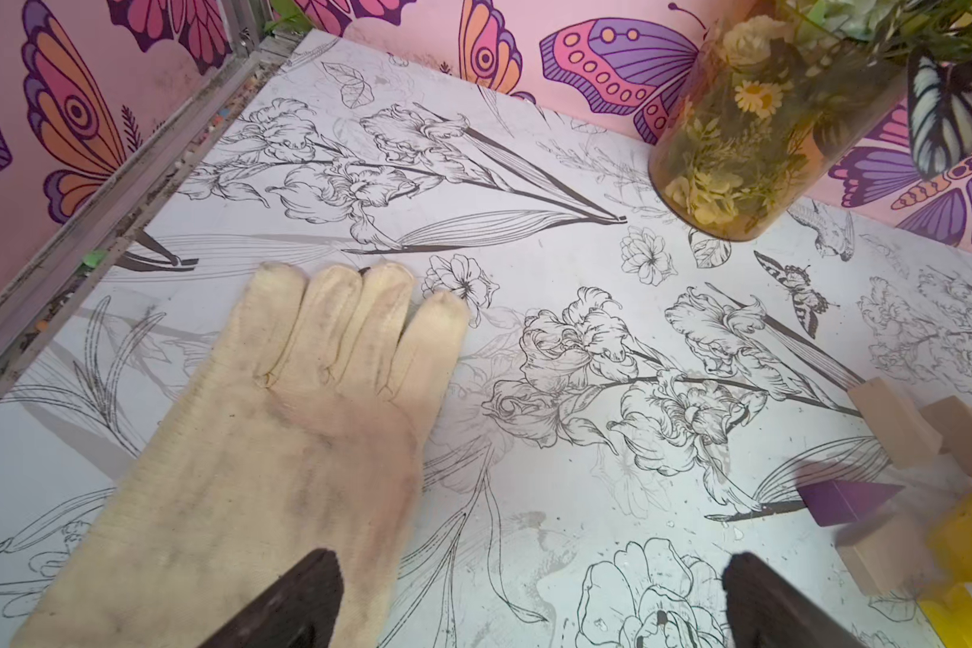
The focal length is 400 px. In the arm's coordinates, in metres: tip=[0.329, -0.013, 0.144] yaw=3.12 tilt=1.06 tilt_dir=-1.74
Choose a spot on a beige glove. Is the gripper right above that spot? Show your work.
Beige glove: at (262, 431)
Going straight down, the gripper lands at: (469, 600)
Error right in the picture: about -0.116 m
Error up in the picture: about 0.072 m
Picture right, in the arm's axes = (cos(yaw), sin(yaw)) = (cos(3.12), sin(3.12)) = (-1.000, 0.022)
Picture up, in the arm's axes = (-sin(yaw), cos(yaw)) = (-0.022, -1.000)
Move = error right * picture right + error up * picture up = -0.116 * (-1.000, 0.022) + 0.072 * (-0.022, -1.000) = (0.114, -0.075) m
New position = tip + move = (0.329, -0.013) + (0.114, -0.075) = (0.443, -0.088) m
Distance to move = sqrt(0.114^2 + (-0.075)^2) = 0.136 m
Lined up (within 0.02 m)? 0.136 >= 0.02, so no
